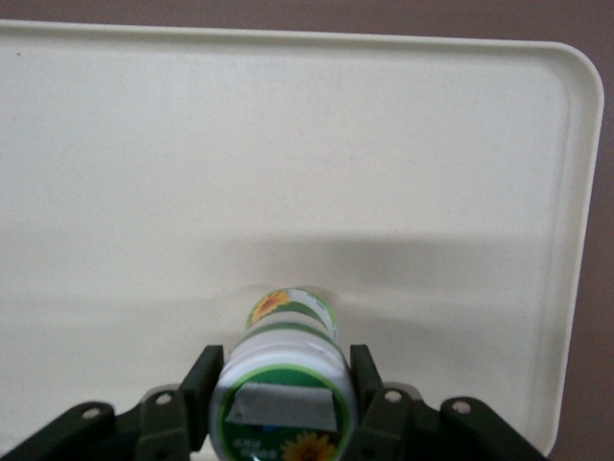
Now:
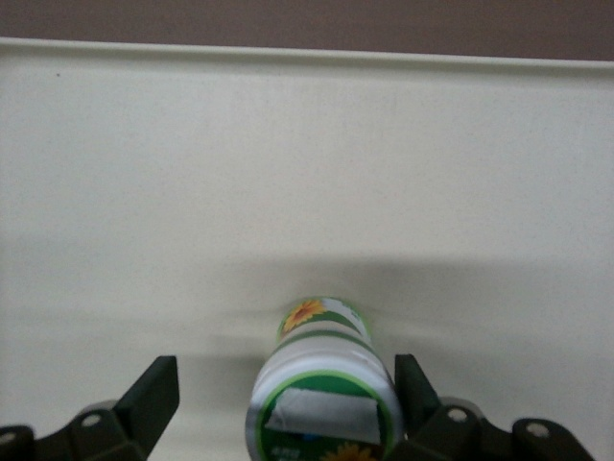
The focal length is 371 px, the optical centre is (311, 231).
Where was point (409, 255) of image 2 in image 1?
[355, 219]
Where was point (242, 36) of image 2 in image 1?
[195, 17]
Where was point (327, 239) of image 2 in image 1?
[281, 206]
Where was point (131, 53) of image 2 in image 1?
[90, 33]
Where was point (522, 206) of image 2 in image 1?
[455, 173]
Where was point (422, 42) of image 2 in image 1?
[363, 22]
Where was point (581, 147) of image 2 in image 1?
[506, 118]
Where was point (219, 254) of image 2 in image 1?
[183, 222]
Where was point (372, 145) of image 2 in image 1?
[320, 119]
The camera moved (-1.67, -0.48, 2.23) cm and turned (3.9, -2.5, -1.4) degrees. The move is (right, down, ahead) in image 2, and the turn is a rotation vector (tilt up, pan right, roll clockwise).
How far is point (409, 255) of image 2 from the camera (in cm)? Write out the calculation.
Match in image 1: (355, 219)
Lens distortion: small
Corrected for the turn = (355, 219) rotated by (-3.9, 2.5, 1.4) degrees = (372, 246)
Parallax in x = 372 - 409 = -37 px
Pixels from centre = 372 - 311 = 61 px
Depth = (focal length * move right - pixels from centre * move ahead) / parallax = (371 * (-1.67) - 61 * 2.23) / (-37) = (-619.57 - 136.03) / (-37) = -755.6 / (-37) = 20.4 cm
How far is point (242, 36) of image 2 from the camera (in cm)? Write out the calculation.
Match in image 1: (195, 17)
Lens distortion: small
Corrected for the turn = (195, 17) rotated by (-3.9, 2.5, 1.4) degrees = (221, 49)
Parallax in x = 221 - 242 = -21 px
Pixels from centre = 221 - 311 = -90 px
Depth = (focal length * move right - pixels from centre * move ahead) / parallax = (371 * (-1.67) - (-90) * 2.23) / (-21) = (-619.57 - (-200.7)) / (-21) = -418.87 / (-21) = 19.9 cm
